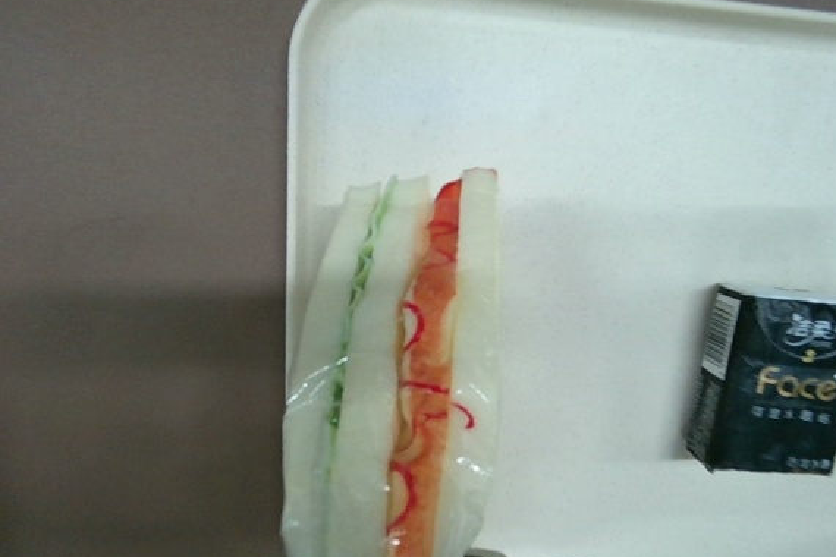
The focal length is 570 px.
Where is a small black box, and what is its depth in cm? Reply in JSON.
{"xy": [782, 358], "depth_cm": 21.8}
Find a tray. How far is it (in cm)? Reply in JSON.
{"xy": [684, 145], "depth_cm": 22.2}
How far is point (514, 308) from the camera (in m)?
0.232
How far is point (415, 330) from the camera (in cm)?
13.3
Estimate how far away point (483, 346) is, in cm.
13.4
